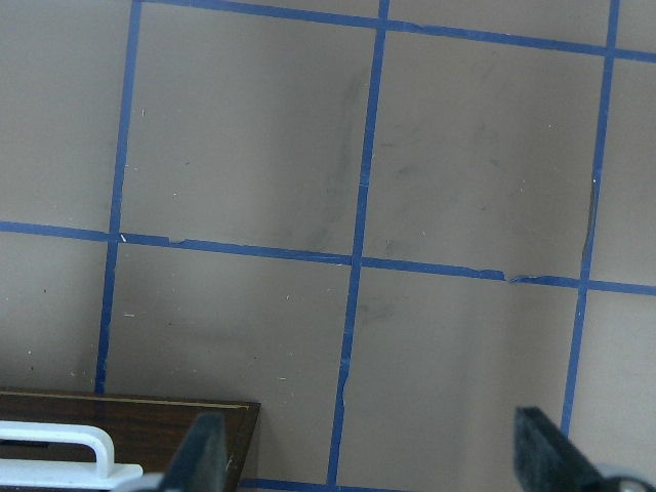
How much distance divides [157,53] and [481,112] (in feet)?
1.086

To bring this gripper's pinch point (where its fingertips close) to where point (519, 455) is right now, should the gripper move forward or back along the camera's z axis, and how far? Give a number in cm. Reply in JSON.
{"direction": "back", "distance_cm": 2.0}

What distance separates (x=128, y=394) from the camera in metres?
0.487

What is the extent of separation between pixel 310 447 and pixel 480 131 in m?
0.370

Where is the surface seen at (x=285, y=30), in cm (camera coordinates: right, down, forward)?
(-4.5, -21.6, 47.8)

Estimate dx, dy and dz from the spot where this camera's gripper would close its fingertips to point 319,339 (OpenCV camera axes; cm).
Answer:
(-2.3, 3.9, 33.1)

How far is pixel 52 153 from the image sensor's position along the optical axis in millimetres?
474

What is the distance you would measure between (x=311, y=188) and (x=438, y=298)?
0.174m

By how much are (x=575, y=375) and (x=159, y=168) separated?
18.94 inches

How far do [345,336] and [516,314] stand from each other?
0.179 metres

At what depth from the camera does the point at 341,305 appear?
0.490 metres

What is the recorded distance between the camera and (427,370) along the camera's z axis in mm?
496

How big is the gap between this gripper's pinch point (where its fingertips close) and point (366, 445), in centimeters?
36.9

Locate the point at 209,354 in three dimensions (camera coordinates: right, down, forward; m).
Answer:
(-0.123, 0.111, 0.488)

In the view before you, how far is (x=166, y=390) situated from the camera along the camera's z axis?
1.601 ft

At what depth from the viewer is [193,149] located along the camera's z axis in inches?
18.85

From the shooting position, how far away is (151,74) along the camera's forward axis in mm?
473

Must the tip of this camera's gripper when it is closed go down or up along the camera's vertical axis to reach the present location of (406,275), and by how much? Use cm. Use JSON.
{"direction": "up", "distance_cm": 2.8}

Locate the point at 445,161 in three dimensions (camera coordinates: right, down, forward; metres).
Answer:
(0.118, -0.087, 0.489)

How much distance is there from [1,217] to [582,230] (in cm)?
59.3

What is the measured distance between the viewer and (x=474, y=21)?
0.484 metres

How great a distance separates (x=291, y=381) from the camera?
0.491 metres
